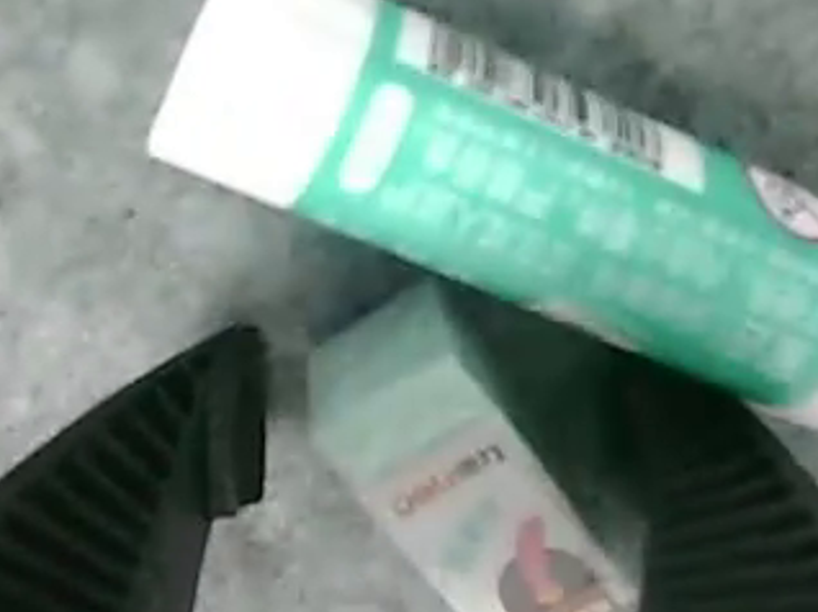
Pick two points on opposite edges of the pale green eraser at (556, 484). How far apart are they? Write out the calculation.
Real span ~ 2.5 cm
Opposite edges: (436, 590), (624, 426)
Apparent span = sqrt((624 - 436)**2 + (590 - 426)**2) = 249 px
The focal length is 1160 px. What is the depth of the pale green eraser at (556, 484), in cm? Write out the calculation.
Distance from the camera = focal length * real span / apparent span = 1160 * 2.5 / 249 = 11.6 cm
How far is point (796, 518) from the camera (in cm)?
9.9
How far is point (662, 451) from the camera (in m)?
0.108
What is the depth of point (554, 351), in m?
0.125
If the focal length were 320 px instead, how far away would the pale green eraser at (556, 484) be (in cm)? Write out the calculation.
Distance from the camera = focal length * real span / apparent span = 320 * 2.5 / 249 = 3.2 cm
